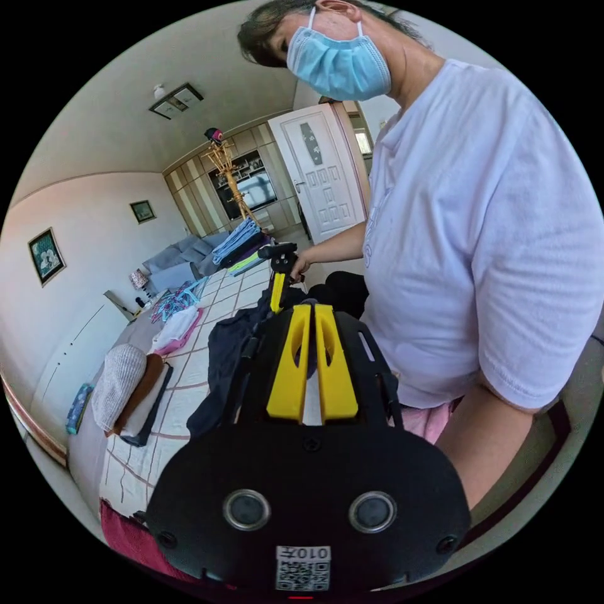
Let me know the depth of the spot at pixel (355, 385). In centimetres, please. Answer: 7.0 cm or so.
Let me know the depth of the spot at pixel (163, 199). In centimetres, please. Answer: 288.0 cm or so.
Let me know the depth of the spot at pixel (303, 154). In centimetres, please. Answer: 209.5 cm or so.
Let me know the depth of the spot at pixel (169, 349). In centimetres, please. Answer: 80.1 cm or so.
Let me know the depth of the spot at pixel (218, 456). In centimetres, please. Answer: 4.0 cm or so.
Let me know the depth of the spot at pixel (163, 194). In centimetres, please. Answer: 289.4 cm or so.
